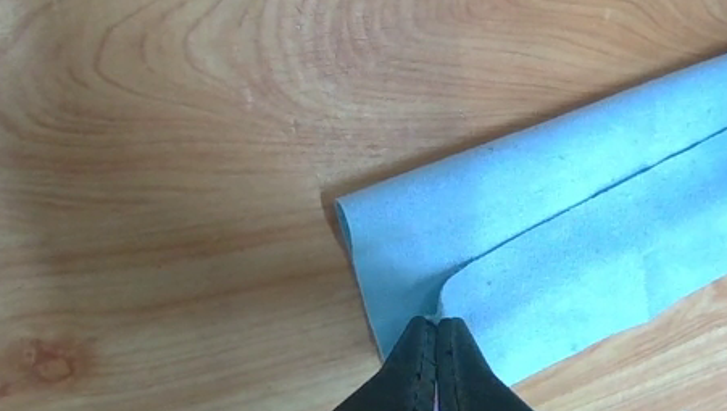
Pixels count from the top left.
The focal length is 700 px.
(1) The cloth seen at (600, 234) to the spot at (440, 319), how far? I need it in centimetres. Roughly is fine. Say it as you would aloud.
Solution: five centimetres
(2) The spot at (535, 295) to the spot at (684, 53), how far? I need it in centimetres. Roughly is fine. Say it as you would aloud.
Solution: seven centimetres
(3) The spot at (139, 174) to the spot at (315, 105), how far? I need it in centimetres. Roughly is fine. Say it as you would aloud.
Solution: three centimetres
(4) The spot at (563, 186) to the spot at (571, 274), how far? I need it in centimetres. Roughly is fine. Say it as you would aloud.
Solution: two centimetres
(5) Compute the depth of the cloth seen at (600, 234) in camera coordinates. I need it in centimetres. Roughly is fine. Say it as you would aloud.
Solution: sixteen centimetres
(6) What's the depth of the spot at (315, 105) in this frame? I need it in centimetres. Roughly is fine. Say it as you would aloud.
Solution: thirteen centimetres
(7) How do the spot at (571, 274) and the spot at (440, 319) compare, which is closer to the camera?
Solution: the spot at (440, 319)
(8) ok so the spot at (563, 186) and the spot at (139, 174), which one is further away from the camera in this shot
Solution: the spot at (563, 186)
